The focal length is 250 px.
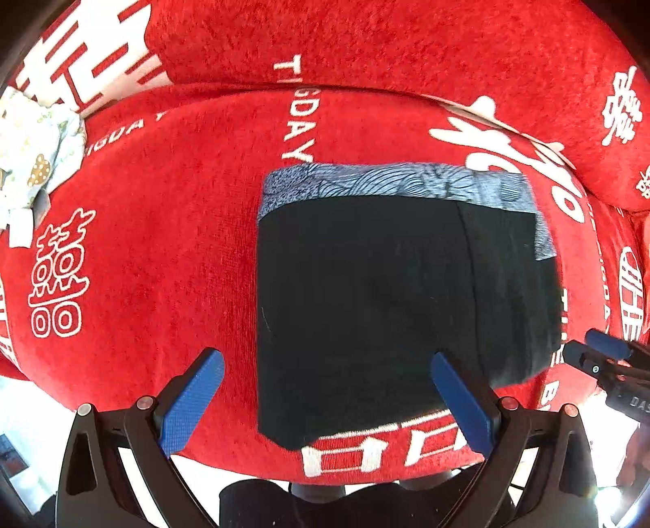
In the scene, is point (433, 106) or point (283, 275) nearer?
point (283, 275)

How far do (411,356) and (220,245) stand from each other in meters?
0.19

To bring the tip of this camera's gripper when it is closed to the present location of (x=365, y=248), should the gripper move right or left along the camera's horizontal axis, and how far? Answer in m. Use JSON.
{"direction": "right", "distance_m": 0.025}

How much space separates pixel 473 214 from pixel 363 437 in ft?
0.70

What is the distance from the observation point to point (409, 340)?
0.490 ft

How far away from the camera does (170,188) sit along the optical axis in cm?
23.0

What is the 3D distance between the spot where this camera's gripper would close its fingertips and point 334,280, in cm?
4.0

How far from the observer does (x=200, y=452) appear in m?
0.20

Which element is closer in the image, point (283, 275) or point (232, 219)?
point (283, 275)

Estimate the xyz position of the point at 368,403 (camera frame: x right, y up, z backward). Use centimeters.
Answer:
(2.7, -8.2, -14.5)

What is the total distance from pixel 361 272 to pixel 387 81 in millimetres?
246

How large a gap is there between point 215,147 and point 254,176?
71 mm

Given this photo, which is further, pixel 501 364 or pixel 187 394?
pixel 501 364

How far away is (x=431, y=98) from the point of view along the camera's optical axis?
24.9 cm

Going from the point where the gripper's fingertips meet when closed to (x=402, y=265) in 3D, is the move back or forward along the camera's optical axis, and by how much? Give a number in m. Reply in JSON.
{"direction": "forward", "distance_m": 0.024}

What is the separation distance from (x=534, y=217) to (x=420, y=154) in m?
0.14

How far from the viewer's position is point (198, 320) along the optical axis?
208 millimetres

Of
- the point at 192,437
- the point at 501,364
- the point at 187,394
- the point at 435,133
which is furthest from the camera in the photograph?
the point at 435,133

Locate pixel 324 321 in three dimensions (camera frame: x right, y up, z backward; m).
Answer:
(-0.001, -0.028, -0.152)

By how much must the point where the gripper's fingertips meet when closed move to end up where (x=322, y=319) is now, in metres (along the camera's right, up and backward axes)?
(-0.002, 0.008, -0.021)

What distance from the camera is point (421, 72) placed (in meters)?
0.20

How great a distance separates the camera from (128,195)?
0.724 ft

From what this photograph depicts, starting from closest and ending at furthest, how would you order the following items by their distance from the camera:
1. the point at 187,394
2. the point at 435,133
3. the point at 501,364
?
1. the point at 187,394
2. the point at 501,364
3. the point at 435,133

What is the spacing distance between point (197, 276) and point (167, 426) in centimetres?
17.9

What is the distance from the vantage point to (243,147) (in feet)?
0.78

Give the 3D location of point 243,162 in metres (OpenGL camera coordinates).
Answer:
(-0.087, 0.119, -0.235)

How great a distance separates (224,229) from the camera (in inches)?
8.79
